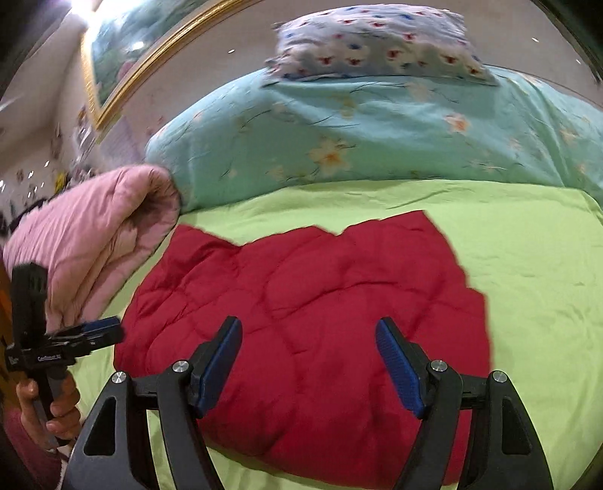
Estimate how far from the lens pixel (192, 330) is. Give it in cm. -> Close to 23.5 cm.
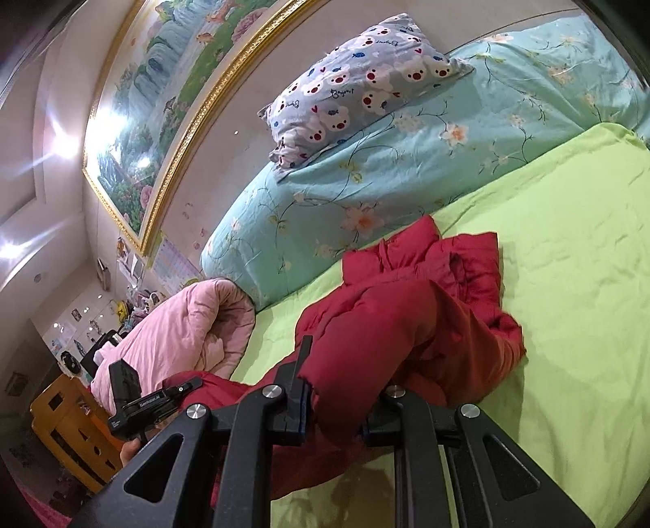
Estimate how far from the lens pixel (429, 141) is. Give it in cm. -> Close to 46.3 cm.
